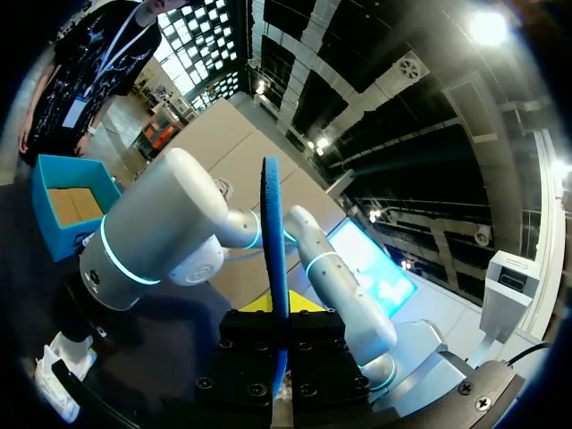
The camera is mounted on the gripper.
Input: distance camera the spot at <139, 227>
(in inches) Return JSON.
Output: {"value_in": 5.0}
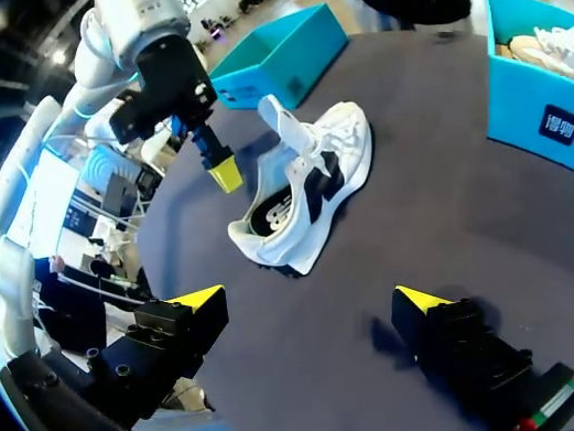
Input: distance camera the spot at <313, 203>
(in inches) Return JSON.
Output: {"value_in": 11.6}
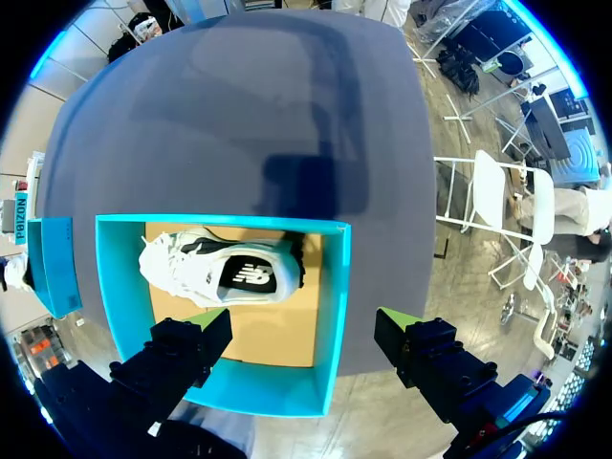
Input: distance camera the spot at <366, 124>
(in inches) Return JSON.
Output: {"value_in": 13.3}
